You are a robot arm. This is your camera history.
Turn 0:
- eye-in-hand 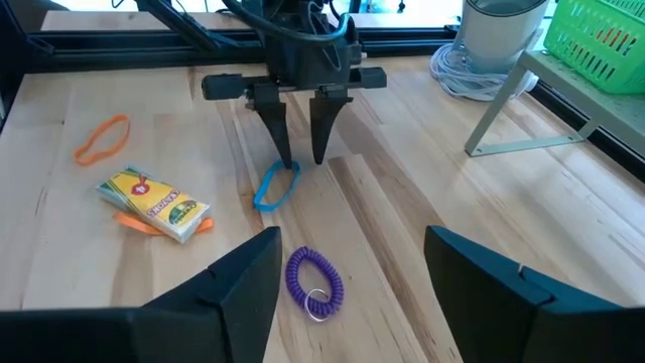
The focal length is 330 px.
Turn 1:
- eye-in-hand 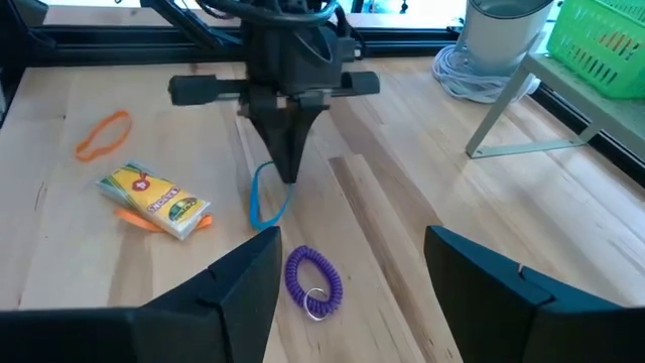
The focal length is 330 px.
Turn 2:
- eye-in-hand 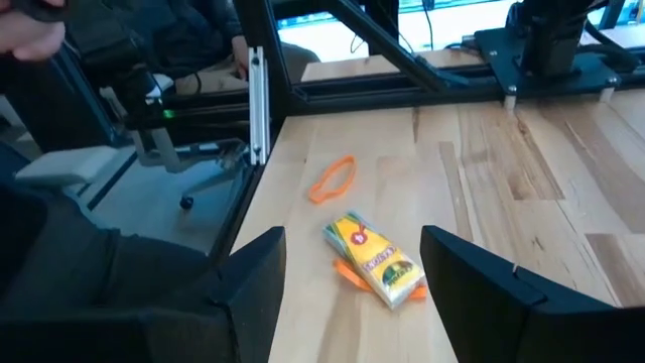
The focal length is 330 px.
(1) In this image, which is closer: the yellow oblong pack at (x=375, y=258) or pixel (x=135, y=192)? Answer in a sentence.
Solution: That would be the yellow oblong pack at (x=375, y=258).
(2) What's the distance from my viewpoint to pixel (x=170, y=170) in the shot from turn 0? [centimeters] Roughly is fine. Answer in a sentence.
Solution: It's 33 cm away.
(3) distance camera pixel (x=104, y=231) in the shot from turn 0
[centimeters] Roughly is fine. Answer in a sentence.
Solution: I'd say 27 cm.
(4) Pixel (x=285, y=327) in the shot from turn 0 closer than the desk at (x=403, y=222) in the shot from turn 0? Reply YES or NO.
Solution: YES
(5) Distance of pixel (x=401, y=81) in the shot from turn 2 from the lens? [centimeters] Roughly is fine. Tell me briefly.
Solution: Maybe 47 cm.
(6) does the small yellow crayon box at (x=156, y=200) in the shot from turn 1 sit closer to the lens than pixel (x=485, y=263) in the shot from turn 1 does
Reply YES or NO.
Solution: NO
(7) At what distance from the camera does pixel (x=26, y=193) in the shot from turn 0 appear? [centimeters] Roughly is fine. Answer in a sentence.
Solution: It's about 29 cm away.
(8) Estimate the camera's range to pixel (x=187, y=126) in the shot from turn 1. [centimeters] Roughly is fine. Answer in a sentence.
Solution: The camera is 37 cm from pixel (x=187, y=126) in the shot from turn 1.
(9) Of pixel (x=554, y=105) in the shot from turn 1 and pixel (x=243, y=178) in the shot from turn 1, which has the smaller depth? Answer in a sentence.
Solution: The closer one is pixel (x=243, y=178) in the shot from turn 1.
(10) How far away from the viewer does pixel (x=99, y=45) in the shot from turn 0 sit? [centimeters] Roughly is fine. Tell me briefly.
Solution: 43 cm or so.
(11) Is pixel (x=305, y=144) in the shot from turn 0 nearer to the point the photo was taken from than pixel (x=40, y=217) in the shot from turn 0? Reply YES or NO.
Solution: NO
